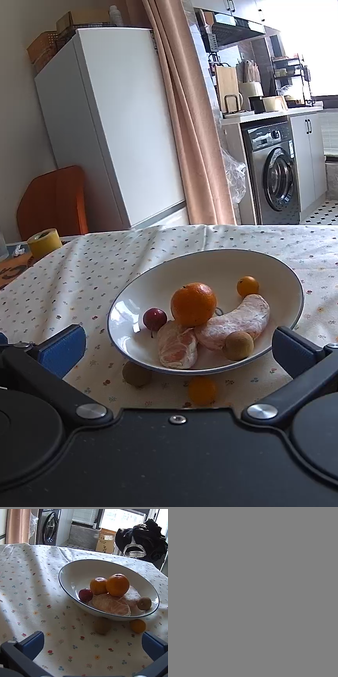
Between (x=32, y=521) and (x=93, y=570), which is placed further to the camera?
(x=32, y=521)

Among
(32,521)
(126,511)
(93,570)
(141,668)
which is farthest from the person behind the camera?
(126,511)

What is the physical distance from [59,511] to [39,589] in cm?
198.2

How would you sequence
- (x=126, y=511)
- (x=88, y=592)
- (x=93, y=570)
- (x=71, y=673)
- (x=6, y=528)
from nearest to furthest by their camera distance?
1. (x=71, y=673)
2. (x=88, y=592)
3. (x=93, y=570)
4. (x=6, y=528)
5. (x=126, y=511)

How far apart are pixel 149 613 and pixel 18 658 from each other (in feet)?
0.757

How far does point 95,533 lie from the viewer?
2.660m

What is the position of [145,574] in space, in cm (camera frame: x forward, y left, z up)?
(47.2, -18.9, 5.7)

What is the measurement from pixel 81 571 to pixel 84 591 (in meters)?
0.085

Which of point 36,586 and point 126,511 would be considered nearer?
point 36,586

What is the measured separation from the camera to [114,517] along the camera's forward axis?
8.530 feet

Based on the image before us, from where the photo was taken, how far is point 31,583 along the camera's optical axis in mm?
325

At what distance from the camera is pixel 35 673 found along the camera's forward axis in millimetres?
62

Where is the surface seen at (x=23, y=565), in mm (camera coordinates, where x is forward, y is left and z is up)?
(380, 152, 68)

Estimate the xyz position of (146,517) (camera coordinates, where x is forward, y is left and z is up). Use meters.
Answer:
(2.398, -1.058, 1.318)

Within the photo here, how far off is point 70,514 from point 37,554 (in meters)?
2.332

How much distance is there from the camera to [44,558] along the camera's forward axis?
1.424 ft

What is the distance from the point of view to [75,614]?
0.896 feet

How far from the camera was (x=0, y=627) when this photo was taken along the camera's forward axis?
0.211 m

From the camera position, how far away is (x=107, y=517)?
2.627 m

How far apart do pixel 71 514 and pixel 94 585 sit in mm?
2518

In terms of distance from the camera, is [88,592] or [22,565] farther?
[22,565]

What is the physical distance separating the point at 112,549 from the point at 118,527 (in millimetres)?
590

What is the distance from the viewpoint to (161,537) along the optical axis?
1.164 metres
